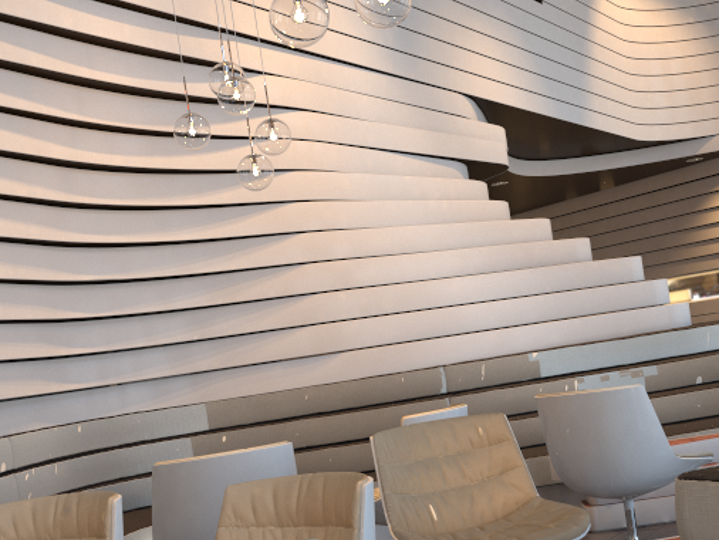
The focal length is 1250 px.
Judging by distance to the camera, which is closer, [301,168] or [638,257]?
[301,168]

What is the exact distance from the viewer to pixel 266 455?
15.3 ft

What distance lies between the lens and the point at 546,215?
17623mm

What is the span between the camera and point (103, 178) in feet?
20.9

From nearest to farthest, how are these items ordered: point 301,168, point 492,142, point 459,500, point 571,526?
point 571,526 → point 459,500 → point 301,168 → point 492,142

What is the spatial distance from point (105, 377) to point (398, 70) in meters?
3.18

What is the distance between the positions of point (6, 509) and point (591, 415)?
256 cm

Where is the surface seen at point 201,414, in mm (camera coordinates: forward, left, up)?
(7114, 908, -826)

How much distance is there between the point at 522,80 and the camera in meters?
10.8

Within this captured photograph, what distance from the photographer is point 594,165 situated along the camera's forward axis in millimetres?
14330

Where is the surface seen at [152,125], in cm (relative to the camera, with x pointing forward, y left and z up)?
(651, 107, 74)

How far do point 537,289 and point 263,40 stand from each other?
7.83 feet

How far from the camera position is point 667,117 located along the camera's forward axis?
1408 cm

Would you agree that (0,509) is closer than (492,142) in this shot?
Yes

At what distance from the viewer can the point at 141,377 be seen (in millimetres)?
6924

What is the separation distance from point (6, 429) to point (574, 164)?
9.45 meters

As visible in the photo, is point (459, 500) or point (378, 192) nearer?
point (459, 500)

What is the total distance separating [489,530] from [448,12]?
592 cm

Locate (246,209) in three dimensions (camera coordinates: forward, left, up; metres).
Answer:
(7.14, 0.64, 0.34)

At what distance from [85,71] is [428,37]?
3.77 meters

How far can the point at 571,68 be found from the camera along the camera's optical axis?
39.5ft

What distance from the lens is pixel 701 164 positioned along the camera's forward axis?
1515 cm

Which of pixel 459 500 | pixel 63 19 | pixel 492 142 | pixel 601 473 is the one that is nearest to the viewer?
pixel 459 500
